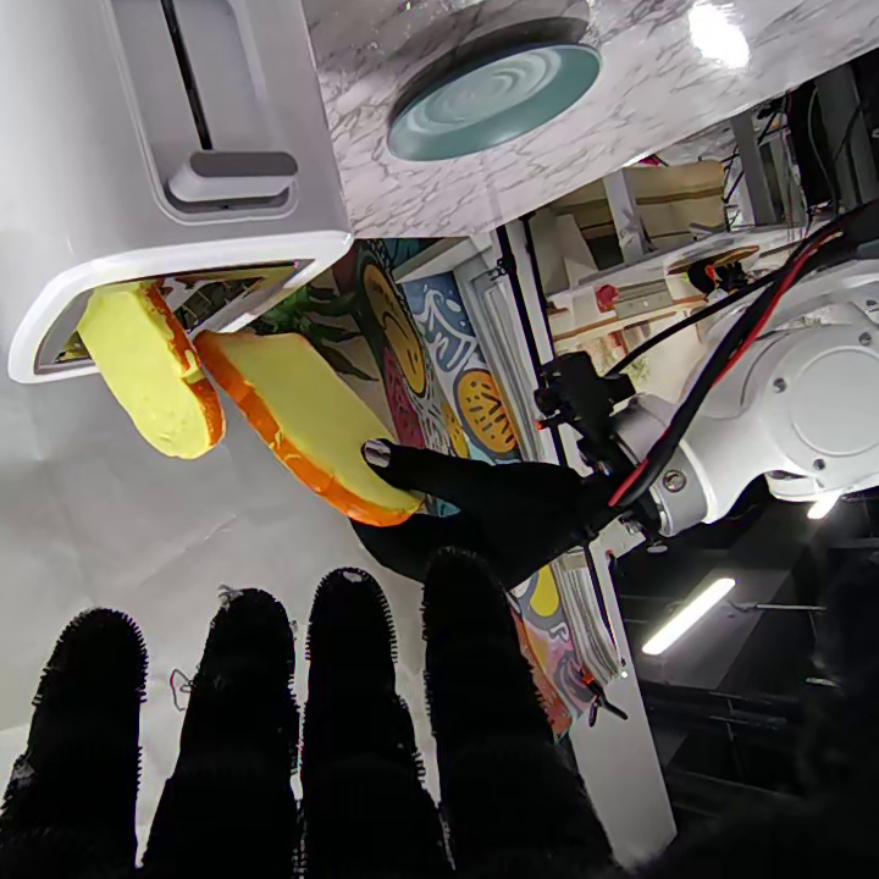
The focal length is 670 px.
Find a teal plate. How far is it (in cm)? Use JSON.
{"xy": [493, 83], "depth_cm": 54.1}
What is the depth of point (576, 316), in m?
2.682
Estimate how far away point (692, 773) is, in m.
3.339
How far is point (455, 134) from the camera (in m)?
0.613
